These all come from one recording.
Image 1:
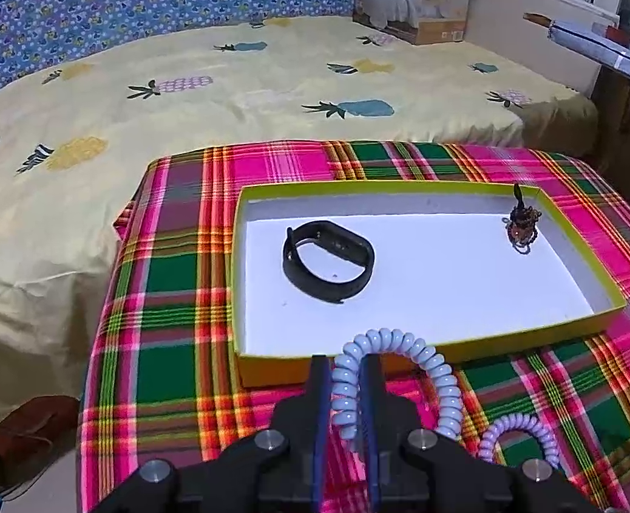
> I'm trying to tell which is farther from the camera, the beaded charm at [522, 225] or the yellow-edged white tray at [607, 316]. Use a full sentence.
Of the pair the beaded charm at [522, 225] and the yellow-edged white tray at [607, 316], the one farther out is the beaded charm.
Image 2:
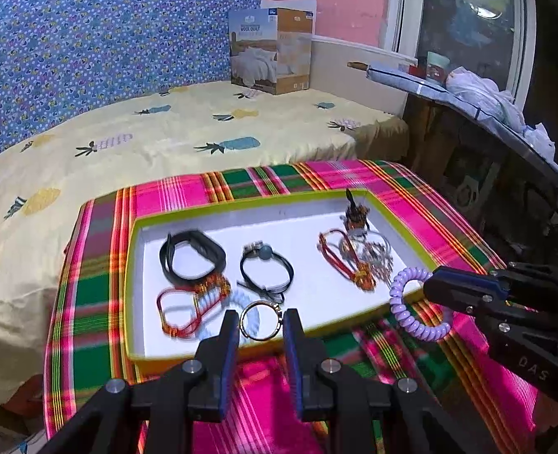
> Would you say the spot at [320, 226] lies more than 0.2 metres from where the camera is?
Yes
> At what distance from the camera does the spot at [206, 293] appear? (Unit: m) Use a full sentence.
The spot at [206, 293] has a depth from the camera of 0.197 metres.
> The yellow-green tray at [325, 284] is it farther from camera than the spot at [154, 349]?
Yes
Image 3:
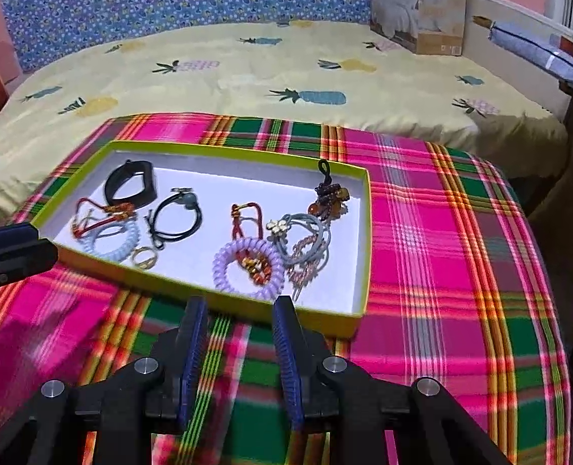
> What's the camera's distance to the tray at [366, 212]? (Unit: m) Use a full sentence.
The image puts the tray at [366, 212] at a depth of 0.249 metres.
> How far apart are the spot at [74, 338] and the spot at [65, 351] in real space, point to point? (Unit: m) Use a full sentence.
In the real scene, the spot at [74, 338] and the spot at [65, 351] are separated by 0.013 metres, point to point.
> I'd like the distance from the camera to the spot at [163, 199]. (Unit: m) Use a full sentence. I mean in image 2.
Relative to the camera, the spot at [163, 199] sits at a depth of 0.303 metres.
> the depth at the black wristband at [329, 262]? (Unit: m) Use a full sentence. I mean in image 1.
Along the camera's viewing axis, the black wristband at [329, 262] is 0.267 metres out.
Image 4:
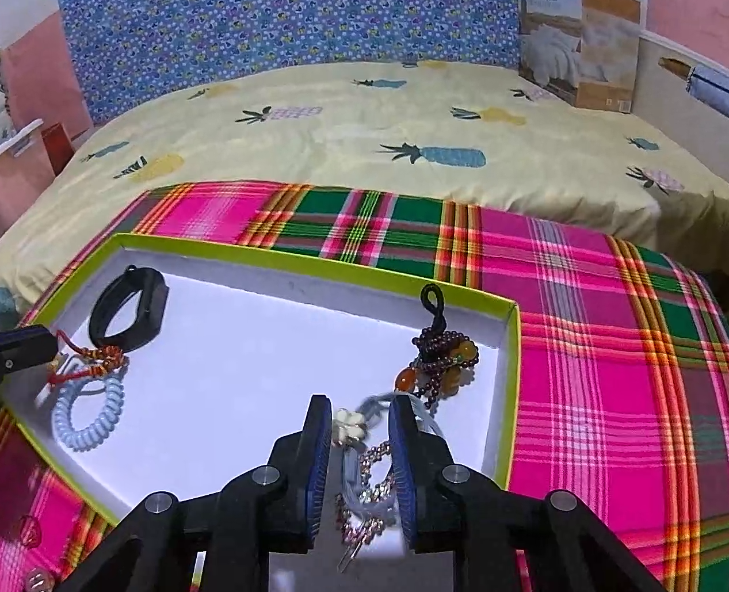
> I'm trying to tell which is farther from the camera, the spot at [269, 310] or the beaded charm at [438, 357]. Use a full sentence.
Of the spot at [269, 310] and the beaded charm at [438, 357], the more distant from the viewpoint is the spot at [269, 310].
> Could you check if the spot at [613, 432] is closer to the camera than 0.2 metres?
Yes
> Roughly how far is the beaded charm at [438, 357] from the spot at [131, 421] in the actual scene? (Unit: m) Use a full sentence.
In the real scene, the beaded charm at [438, 357] and the spot at [131, 421] are separated by 0.158 metres, point to point.
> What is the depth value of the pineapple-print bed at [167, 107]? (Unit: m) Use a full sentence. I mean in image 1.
The distance from the camera to the pineapple-print bed at [167, 107] is 0.648 metres.
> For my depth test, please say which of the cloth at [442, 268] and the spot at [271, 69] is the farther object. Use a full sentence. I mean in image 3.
Between the spot at [271, 69] and the cloth at [442, 268], the one that lies farther from the camera is the spot at [271, 69].
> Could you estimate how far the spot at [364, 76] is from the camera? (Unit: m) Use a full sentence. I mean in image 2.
In camera coordinates, the spot at [364, 76] has a depth of 1.153 metres.
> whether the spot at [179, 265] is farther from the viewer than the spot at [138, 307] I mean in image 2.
Yes
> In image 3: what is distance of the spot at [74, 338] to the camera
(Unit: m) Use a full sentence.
The image puts the spot at [74, 338] at a depth of 0.177 metres.
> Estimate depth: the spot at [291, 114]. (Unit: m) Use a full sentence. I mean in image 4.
The z-distance from the camera to the spot at [291, 114] is 0.721 metres.
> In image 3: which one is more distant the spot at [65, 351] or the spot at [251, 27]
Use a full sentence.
Of the spot at [65, 351] and the spot at [251, 27], the more distant from the viewpoint is the spot at [251, 27].
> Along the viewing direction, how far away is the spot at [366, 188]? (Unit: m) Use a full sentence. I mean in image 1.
The distance between the lens and the spot at [366, 188] is 0.295 metres.
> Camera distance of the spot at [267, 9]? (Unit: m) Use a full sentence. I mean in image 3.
The camera's distance to the spot at [267, 9] comes out to 1.138 metres.
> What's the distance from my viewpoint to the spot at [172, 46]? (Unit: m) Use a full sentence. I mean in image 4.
Relative to the camera, the spot at [172, 46] sits at a depth of 0.887 metres.
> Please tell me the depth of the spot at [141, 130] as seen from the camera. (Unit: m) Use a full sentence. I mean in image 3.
The camera is separated from the spot at [141, 130] by 0.371 metres.
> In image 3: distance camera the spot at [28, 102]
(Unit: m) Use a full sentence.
In camera coordinates, the spot at [28, 102] has a depth of 0.667 metres.
